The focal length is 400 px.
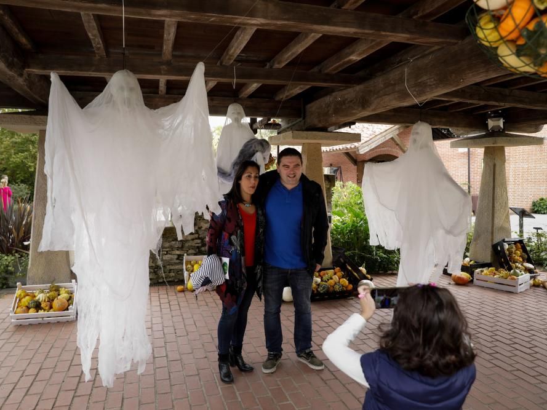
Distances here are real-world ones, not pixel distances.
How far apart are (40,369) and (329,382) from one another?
2351mm

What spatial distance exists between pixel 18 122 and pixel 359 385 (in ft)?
14.1

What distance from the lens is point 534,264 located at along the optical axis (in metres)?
7.32

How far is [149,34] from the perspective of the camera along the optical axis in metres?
3.08

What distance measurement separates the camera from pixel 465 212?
3359mm

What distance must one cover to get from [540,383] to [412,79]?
2587 millimetres

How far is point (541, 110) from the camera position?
5.86 metres

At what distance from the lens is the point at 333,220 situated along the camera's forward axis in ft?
23.0

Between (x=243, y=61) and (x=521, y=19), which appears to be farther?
(x=243, y=61)

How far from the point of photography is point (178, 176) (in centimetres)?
251

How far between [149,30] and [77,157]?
1.26 meters

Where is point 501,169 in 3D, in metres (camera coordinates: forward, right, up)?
(6.64, 3.77, 0.59)

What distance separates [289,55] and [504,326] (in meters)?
3.64

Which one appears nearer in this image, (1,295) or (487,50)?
(487,50)

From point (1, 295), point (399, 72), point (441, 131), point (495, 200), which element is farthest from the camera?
point (441, 131)

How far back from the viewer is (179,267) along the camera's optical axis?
5994 mm

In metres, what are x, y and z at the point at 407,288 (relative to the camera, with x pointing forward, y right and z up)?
(1.29, 0.43, -0.27)

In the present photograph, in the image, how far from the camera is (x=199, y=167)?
2509mm

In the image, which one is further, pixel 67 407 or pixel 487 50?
pixel 67 407

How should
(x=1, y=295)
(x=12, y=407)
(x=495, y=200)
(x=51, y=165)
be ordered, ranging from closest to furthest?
(x=51, y=165), (x=12, y=407), (x=1, y=295), (x=495, y=200)

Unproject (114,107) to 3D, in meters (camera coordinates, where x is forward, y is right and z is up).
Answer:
(2.38, -0.96, 0.59)

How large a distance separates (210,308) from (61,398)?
212 cm

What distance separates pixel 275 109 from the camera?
5.28 m
